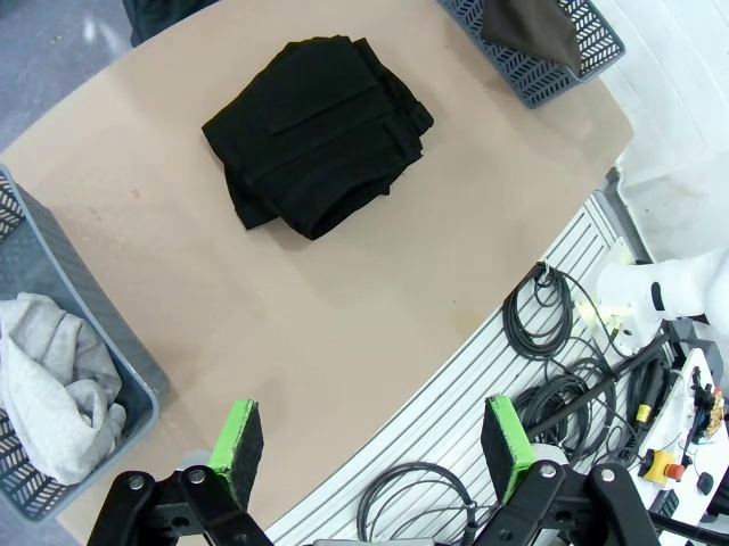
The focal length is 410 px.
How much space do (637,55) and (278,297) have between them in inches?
69.87

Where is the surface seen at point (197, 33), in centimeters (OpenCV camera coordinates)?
(-22.6, -33.0, 46.5)

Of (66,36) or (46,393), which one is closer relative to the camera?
(46,393)

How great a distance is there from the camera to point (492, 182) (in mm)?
567

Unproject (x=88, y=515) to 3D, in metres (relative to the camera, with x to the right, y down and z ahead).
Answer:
(-0.344, 0.304, 0.366)

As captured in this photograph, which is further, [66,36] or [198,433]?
[66,36]

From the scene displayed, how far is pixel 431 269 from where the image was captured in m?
0.525

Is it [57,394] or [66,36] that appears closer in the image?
[57,394]

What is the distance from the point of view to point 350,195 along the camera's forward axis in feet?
1.447

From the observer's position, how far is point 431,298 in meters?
0.521

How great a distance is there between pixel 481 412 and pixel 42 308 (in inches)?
26.66

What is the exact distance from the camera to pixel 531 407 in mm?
684

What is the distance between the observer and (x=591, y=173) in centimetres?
63.6

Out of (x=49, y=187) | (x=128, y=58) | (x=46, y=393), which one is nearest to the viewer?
(x=46, y=393)

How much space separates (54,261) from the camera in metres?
0.288

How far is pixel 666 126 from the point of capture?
1354 mm

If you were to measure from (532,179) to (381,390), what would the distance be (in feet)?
1.281

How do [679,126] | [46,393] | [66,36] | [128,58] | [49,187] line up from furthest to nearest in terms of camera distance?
[679,126] → [66,36] → [128,58] → [49,187] → [46,393]

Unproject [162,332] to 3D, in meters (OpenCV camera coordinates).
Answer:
(-0.226, 0.067, 0.425)

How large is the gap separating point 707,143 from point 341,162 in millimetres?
1720

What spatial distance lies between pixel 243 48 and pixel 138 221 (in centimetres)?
26.8

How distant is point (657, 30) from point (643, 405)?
4.702 ft

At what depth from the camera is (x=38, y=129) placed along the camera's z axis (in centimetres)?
39.3
